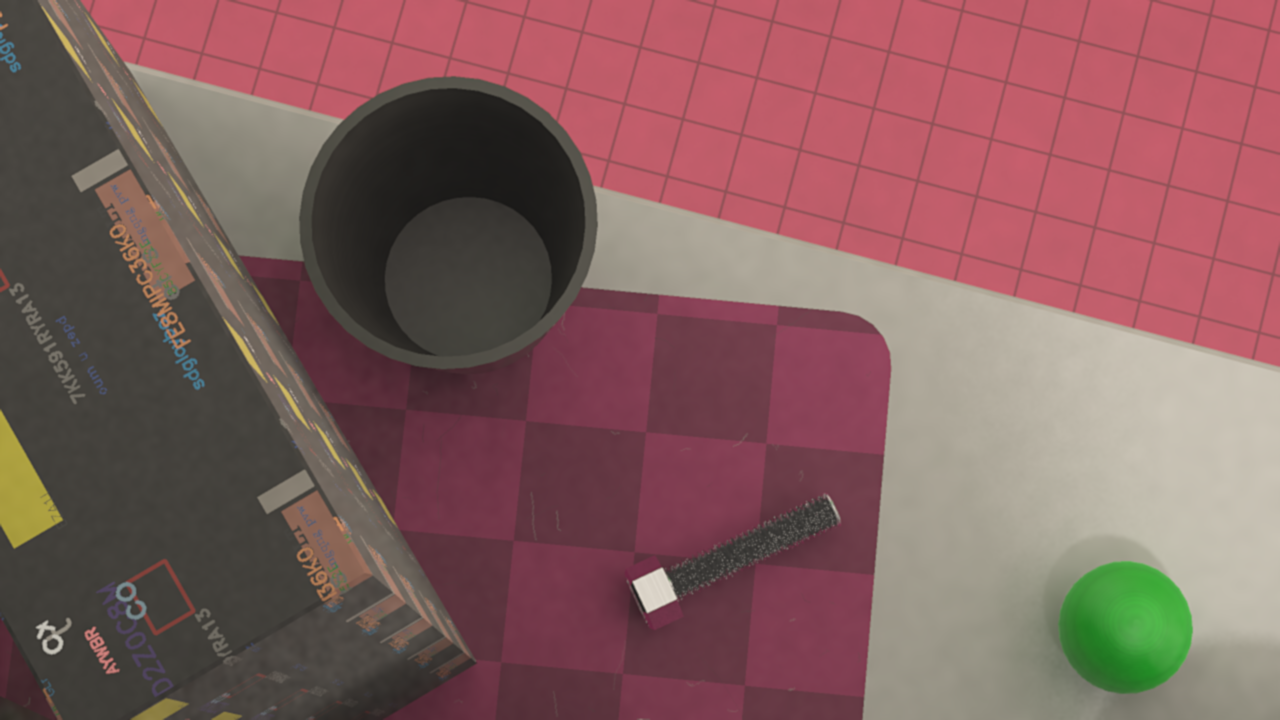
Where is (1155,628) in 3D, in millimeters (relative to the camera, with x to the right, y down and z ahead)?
(132, 69, 712)

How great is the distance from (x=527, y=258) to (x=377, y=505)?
99 millimetres

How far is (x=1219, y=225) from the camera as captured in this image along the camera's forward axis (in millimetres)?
1694

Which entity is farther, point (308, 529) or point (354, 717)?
point (354, 717)

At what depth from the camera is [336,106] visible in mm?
1708

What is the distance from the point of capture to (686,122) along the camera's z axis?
1.706 m

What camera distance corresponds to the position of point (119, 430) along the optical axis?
46.7 cm

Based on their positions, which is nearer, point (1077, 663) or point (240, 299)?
point (240, 299)

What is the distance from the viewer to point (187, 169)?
75.9cm

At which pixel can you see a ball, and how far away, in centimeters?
[1125, 627], 71.2 centimeters

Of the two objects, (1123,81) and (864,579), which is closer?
(864,579)

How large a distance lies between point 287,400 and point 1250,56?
50.11 inches

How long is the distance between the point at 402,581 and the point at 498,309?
194mm

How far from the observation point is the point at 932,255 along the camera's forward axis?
1.692 m

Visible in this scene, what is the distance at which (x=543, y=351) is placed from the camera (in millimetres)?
758

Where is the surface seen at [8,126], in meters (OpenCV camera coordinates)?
(-0.108, -0.040, 0.475)

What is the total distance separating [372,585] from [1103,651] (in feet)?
0.956

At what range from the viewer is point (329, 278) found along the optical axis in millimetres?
689
